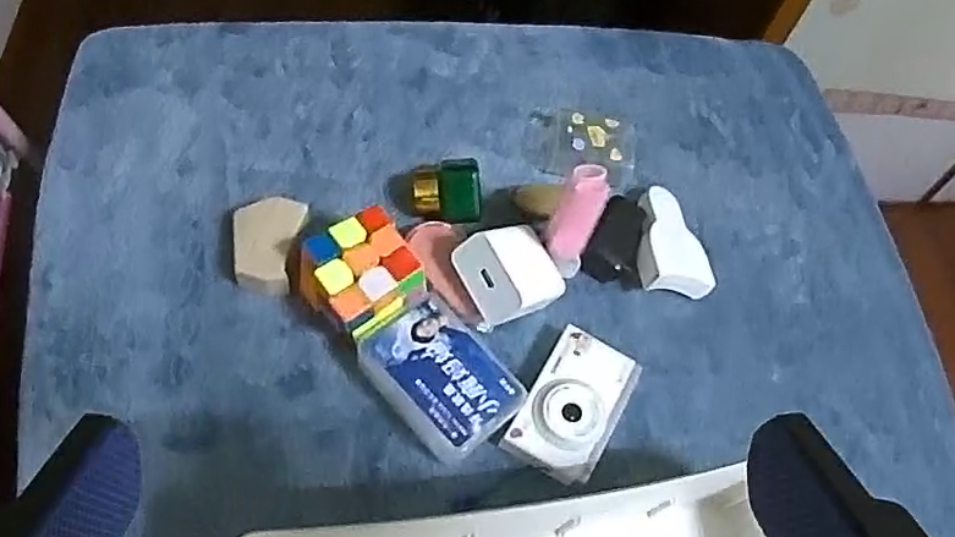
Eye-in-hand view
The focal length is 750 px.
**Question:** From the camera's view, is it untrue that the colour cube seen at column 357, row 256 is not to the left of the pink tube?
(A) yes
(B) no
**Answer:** A

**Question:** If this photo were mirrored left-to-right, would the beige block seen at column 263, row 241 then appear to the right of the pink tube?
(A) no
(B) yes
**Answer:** B

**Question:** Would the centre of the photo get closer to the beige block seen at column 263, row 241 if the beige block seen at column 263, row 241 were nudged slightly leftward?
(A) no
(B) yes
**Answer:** A

